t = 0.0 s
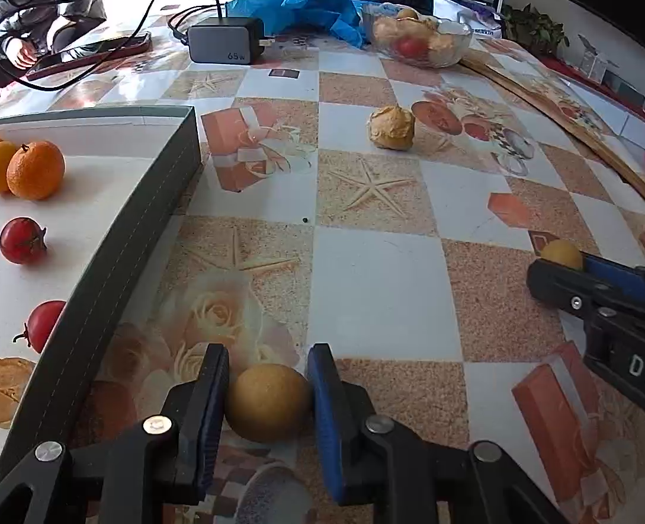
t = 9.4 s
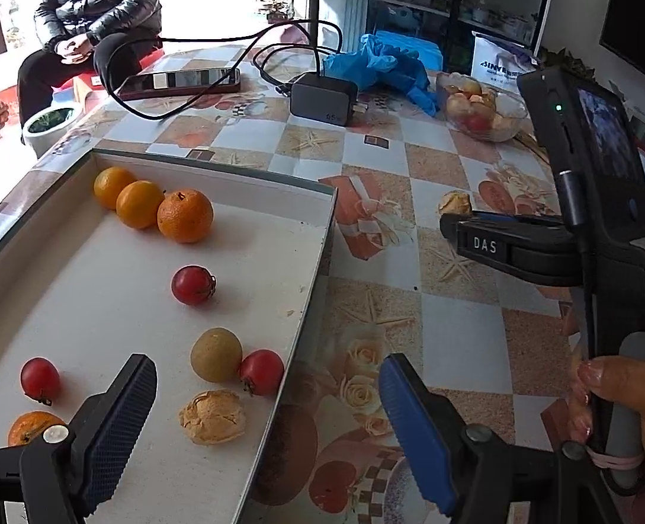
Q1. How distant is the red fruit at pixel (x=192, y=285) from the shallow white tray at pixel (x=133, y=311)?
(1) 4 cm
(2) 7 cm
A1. (1) 4 cm

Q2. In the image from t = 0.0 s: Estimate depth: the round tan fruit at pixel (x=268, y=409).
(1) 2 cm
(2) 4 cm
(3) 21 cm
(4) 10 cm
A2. (4) 10 cm

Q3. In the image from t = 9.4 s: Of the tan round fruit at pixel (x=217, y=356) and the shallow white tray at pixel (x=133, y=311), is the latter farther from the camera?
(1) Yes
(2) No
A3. (1) Yes

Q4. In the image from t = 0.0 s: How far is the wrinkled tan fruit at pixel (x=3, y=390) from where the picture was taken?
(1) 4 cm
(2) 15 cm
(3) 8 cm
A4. (3) 8 cm

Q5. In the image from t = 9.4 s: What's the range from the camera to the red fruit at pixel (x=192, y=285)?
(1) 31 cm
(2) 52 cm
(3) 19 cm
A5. (3) 19 cm

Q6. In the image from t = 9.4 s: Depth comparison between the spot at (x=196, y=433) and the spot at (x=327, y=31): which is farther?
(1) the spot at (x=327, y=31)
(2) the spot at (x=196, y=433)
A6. (1) the spot at (x=327, y=31)

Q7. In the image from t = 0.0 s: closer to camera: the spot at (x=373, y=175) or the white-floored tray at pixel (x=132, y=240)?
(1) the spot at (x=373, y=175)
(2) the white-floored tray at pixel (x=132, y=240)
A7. (2) the white-floored tray at pixel (x=132, y=240)

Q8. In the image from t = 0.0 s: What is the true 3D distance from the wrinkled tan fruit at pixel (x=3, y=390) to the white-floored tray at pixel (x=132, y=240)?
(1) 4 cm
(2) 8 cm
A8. (2) 8 cm

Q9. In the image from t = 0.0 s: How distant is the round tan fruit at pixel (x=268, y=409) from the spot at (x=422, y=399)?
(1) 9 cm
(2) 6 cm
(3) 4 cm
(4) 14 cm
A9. (2) 6 cm

